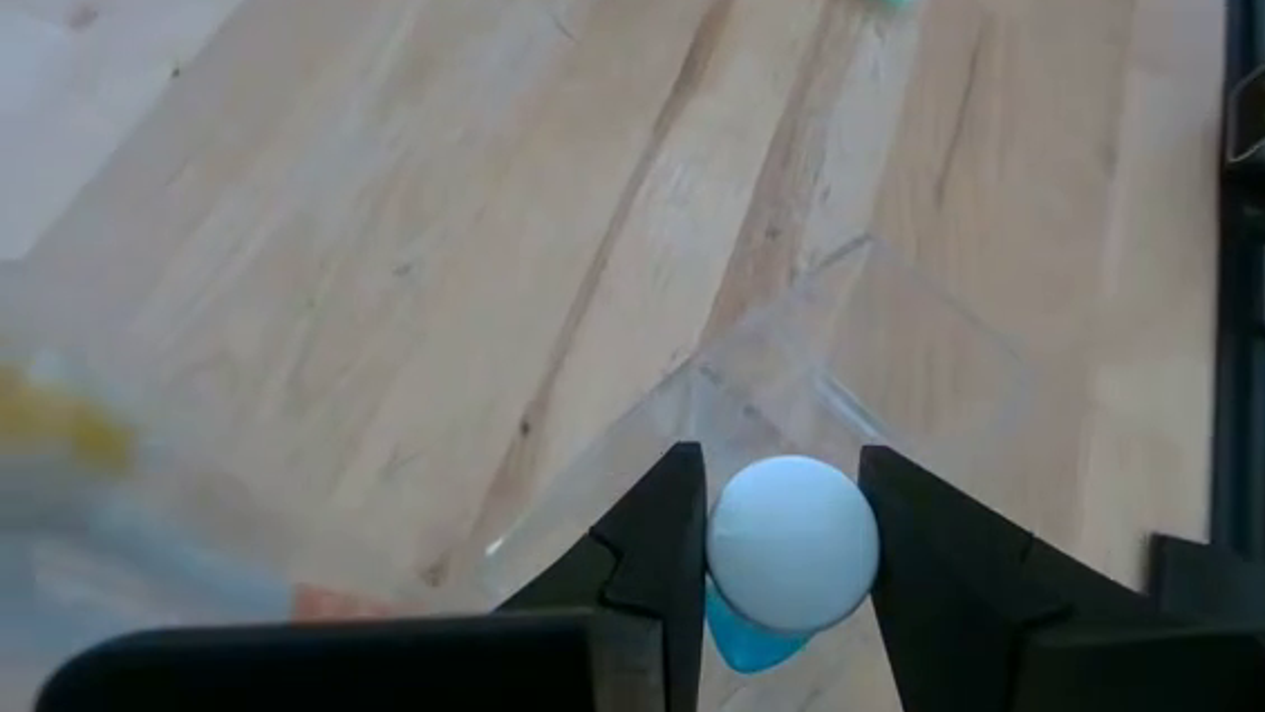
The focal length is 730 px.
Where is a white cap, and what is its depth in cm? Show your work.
Location: (793, 540)
Endpoints: (717, 506), (871, 583)
Size in the image = √((871 − 717)² + (583 − 506)²) = 172 px
Real size ≈ 2.1 cm
Depth = focal length × real size / size in the image = 730 × 2.1 / 172 = 8.9 cm
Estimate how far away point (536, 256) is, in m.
0.269
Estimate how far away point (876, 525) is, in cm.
9.1
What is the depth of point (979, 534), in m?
0.076
